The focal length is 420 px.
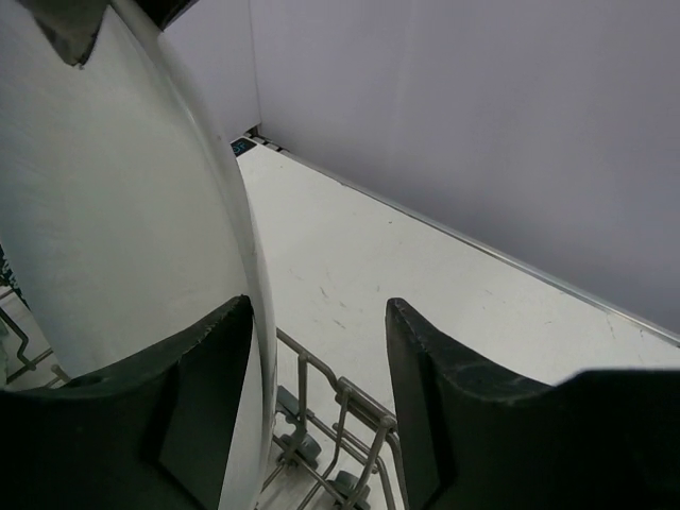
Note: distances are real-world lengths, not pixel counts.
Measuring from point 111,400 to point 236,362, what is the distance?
7.0 cm

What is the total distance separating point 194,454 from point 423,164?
49.8cm

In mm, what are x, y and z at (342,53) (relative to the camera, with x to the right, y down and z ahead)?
(13, -256, 517)

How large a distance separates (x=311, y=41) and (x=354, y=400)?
47.8 centimetres

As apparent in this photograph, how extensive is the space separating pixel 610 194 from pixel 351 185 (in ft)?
1.041

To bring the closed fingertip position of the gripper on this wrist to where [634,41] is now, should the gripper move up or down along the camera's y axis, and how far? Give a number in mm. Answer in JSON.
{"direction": "up", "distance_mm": 200}

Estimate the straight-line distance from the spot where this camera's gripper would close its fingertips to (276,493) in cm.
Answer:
23.1

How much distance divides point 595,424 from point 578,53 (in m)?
0.443

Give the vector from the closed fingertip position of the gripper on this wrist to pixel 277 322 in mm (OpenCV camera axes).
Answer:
(-49, 47, 273)

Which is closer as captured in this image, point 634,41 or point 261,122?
point 634,41

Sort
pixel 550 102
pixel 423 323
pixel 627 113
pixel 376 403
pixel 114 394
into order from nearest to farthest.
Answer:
pixel 114 394 < pixel 423 323 < pixel 376 403 < pixel 627 113 < pixel 550 102

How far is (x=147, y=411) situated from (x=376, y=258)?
16.74 inches

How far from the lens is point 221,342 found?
0.366ft

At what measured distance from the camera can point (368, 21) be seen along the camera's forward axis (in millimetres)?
473

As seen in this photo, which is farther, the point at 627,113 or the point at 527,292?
the point at 527,292

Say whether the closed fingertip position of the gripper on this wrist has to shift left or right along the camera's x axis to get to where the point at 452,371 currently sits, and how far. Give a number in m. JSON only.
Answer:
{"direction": "right", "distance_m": 0.028}

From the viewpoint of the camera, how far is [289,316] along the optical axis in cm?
42.6

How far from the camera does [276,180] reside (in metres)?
0.579

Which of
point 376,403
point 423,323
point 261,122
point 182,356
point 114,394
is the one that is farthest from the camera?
point 261,122

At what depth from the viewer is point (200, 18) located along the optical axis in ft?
1.665

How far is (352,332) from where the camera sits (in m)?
0.416

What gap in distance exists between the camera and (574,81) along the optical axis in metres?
0.389

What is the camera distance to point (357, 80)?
526 millimetres

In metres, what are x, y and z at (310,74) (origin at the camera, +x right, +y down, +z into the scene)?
(-0.029, -0.250, 0.563)

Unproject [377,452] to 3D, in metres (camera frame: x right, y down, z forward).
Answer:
(0.024, 0.102, 0.220)

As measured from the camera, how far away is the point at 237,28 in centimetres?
55.8

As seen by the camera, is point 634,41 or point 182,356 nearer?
point 182,356
